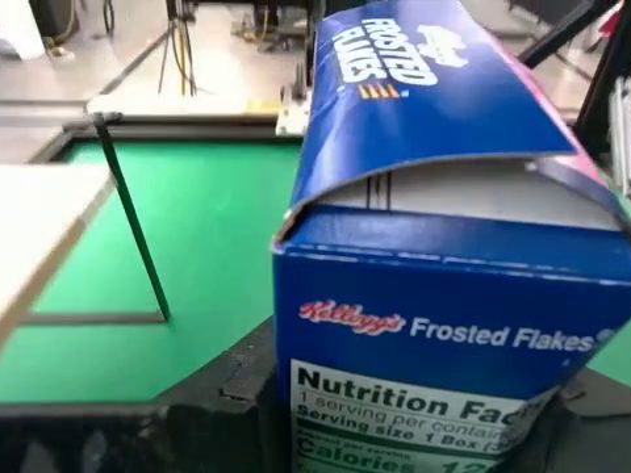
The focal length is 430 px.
(1) Any idea how far the blue box seen at x=460, y=284 is from point x=313, y=204 in cm?
Solution: about 1.8 cm
(2) In this picture, how far from the camera is the blue box seen at x=460, y=284 in cm?
Solution: about 4.3 cm
(3) Point x=313, y=204 — depth in cm?
Solution: about 4.9 cm
(4) What's the distance to point x=438, y=413 from the camera position in cm?
Solution: about 5.9 cm
(5) how far behind point x=267, y=364, depth-wise, is point x=134, y=109 in cm?
Solution: about 59.8 cm
(6) Tell me the distance between the camera and point x=186, y=306. In cm, please.
Solution: about 37.5 cm
(7) distance camera point x=117, y=125
In cm, please.
Solution: about 62.7 cm
(8) depth of point x=259, y=174
In cm, please.
Solution: about 54.3 cm
